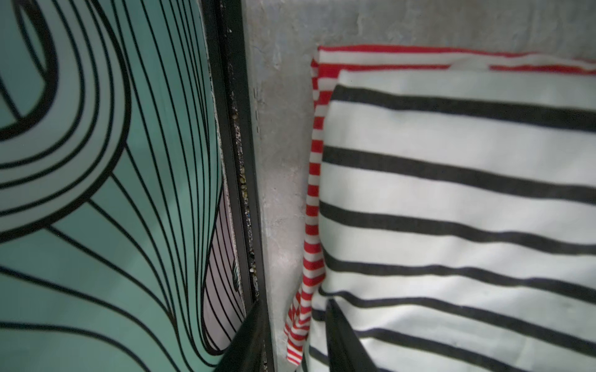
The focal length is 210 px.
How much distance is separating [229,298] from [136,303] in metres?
0.11

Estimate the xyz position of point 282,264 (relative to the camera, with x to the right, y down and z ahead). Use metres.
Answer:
(-0.009, 0.050, 0.152)

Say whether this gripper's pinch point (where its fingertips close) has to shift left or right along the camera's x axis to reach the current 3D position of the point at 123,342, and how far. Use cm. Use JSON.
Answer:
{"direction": "left", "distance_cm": 8.7}

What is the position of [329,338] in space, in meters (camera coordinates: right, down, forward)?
(0.014, 0.056, 0.084)

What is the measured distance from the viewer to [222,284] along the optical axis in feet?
0.65

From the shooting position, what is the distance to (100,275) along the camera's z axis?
0.10m

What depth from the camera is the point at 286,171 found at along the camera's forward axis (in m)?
0.13

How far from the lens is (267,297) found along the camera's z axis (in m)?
0.17

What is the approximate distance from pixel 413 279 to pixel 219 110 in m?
0.17

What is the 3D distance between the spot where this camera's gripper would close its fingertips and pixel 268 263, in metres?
0.06

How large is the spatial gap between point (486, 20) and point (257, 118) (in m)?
0.12

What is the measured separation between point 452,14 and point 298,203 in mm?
114

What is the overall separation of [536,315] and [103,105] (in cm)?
20.4

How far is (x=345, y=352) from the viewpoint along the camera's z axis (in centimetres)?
6.5

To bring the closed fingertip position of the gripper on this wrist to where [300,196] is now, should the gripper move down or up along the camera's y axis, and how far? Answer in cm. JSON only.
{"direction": "up", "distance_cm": 4.7}

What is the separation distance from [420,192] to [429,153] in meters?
0.01

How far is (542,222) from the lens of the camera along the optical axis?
7.0 centimetres

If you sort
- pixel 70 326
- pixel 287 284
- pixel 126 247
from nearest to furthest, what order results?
pixel 70 326
pixel 126 247
pixel 287 284

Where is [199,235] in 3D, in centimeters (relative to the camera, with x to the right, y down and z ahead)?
(-7.4, 3.3, 16.4)

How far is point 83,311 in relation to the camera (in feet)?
0.29

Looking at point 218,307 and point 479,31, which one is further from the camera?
point 218,307

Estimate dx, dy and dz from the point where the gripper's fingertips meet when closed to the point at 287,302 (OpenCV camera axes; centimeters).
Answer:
(-0.4, 2.9, 6.7)

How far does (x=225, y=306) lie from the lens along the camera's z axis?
0.670 ft

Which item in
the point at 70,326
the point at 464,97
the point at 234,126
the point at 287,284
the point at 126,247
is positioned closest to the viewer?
the point at 464,97

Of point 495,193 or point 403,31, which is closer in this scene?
point 495,193

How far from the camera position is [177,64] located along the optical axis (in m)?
0.14

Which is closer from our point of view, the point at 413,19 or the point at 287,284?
the point at 413,19
